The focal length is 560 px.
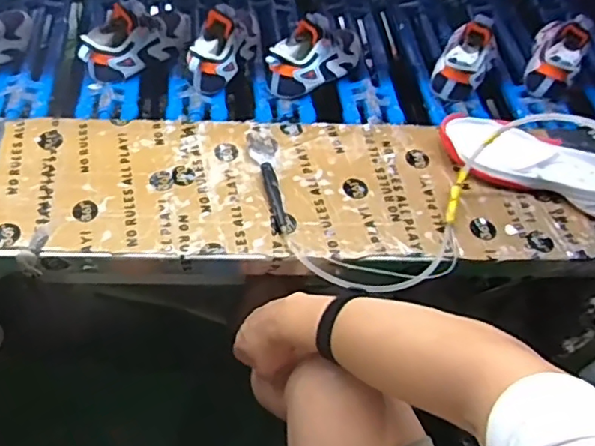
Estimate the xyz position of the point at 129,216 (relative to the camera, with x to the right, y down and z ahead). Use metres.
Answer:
(-0.211, -0.009, 0.678)

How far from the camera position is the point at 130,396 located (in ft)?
3.73

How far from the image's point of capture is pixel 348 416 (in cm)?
53.5

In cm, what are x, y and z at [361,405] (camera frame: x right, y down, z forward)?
(5.8, 17.2, 53.8)

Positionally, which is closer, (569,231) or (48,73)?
(569,231)

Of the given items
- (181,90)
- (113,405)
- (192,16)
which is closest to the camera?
(181,90)

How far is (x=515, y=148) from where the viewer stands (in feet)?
2.70

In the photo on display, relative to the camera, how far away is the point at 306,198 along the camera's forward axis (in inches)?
28.93

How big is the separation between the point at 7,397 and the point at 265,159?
0.78 meters

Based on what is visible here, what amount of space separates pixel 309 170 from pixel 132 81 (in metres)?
0.33

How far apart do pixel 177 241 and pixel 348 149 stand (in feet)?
0.91

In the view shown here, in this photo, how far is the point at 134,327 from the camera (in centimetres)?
116.7

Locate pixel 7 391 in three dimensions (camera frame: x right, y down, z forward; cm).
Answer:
(-60.1, 35.0, 107.5)

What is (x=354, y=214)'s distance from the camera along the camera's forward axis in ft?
2.40

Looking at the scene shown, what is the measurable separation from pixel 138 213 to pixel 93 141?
5.39 inches

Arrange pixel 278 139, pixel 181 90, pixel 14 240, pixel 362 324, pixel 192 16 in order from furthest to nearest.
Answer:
pixel 192 16 > pixel 181 90 > pixel 278 139 > pixel 14 240 > pixel 362 324

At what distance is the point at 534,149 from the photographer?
0.81m

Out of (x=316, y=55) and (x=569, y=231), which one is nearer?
(x=569, y=231)

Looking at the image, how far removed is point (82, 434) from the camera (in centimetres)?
109.5

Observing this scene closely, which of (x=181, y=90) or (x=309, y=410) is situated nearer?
(x=309, y=410)

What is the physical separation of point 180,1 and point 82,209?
0.49m

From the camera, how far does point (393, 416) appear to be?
533 millimetres

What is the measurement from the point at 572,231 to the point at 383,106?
32.0 cm
